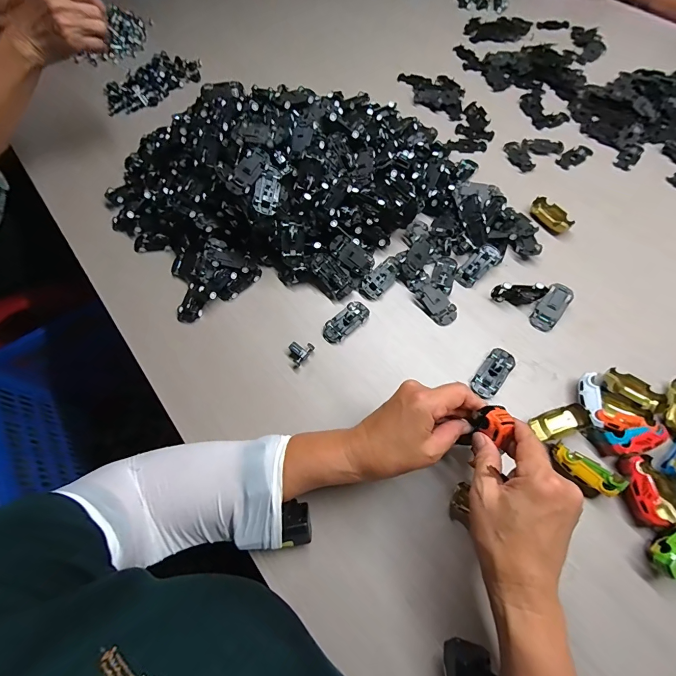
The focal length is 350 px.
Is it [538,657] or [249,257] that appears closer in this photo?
[538,657]

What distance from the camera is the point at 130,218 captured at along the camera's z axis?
537 millimetres

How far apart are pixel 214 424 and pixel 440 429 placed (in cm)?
25.9

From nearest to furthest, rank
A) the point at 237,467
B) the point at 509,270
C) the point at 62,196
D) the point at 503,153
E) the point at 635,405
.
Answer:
the point at 237,467
the point at 635,405
the point at 509,270
the point at 503,153
the point at 62,196

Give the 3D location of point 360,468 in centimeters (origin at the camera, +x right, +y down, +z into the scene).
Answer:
(2.0, 11.6, 30.8)

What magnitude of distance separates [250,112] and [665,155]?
657mm

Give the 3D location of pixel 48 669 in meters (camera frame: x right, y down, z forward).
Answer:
(-0.132, 0.151, 0.158)

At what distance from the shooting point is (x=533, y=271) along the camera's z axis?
1.572 feet

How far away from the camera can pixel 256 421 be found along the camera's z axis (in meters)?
0.42

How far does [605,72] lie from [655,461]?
0.71m

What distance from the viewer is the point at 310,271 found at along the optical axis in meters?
0.47

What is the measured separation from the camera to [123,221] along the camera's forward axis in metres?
0.55

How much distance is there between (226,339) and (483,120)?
1.871 feet

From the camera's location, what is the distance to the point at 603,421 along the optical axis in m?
0.37

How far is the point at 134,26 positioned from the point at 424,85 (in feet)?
2.30

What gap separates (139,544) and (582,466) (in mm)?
422

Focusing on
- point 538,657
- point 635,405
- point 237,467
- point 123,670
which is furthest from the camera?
point 635,405

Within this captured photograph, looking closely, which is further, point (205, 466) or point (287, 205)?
point (287, 205)

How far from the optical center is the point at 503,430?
31.3cm

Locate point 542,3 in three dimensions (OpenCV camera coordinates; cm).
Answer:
(45.3, -74.3, 77.2)

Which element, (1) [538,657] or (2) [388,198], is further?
(2) [388,198]

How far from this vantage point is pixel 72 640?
0.17m

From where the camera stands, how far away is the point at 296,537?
33.4cm
